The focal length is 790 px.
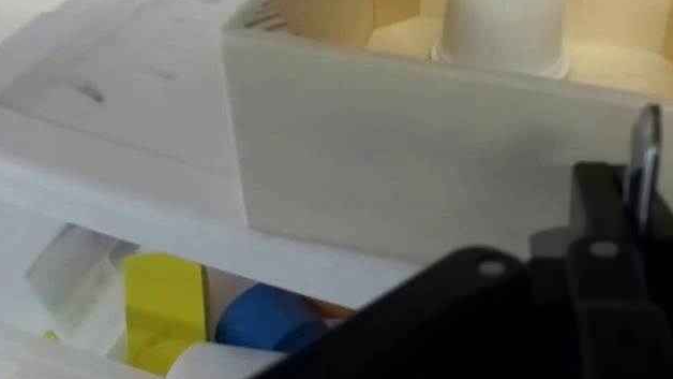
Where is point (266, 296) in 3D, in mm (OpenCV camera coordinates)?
(-28, 44, 341)

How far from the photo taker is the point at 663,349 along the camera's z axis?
0.091m

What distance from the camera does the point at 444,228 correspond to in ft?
0.661

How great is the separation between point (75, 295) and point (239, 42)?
0.197 m

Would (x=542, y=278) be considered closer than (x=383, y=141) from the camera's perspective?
Yes

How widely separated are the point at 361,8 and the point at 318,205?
9.8 centimetres

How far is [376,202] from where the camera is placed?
7.98 inches

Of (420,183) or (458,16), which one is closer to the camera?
(420,183)

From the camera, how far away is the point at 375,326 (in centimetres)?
10.7

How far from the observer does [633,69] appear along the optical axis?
0.279m

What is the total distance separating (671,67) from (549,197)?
128 mm

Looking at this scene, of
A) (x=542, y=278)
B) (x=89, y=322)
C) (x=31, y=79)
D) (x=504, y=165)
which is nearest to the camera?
(x=542, y=278)

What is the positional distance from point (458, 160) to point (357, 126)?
0.026m

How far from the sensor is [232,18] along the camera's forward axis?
0.188 m

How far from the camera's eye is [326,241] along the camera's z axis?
21.6 centimetres

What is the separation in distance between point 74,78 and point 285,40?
0.408 feet

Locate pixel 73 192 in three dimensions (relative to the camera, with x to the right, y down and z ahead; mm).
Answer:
(-75, 0, 245)

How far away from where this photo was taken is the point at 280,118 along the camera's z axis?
0.195 metres

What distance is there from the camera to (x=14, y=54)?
0.290m

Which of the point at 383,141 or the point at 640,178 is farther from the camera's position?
the point at 383,141

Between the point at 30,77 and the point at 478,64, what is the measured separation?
0.150m

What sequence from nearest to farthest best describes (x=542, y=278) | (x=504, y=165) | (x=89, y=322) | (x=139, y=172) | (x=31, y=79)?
(x=542, y=278) → (x=504, y=165) → (x=139, y=172) → (x=31, y=79) → (x=89, y=322)

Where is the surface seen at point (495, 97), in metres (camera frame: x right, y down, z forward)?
(0.036, -0.021, 0.173)
